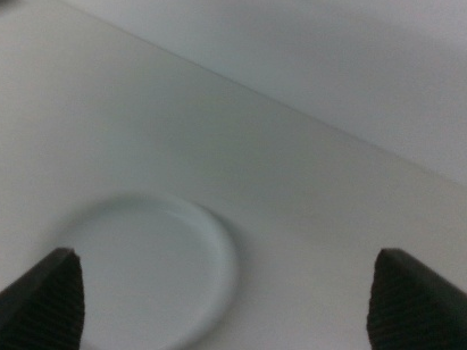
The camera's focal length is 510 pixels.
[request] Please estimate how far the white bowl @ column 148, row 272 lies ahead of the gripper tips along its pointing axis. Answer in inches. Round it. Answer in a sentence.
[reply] The white bowl @ column 148, row 272 is 13 in ahead.
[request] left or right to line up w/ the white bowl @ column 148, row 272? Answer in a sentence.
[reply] I'd say left.
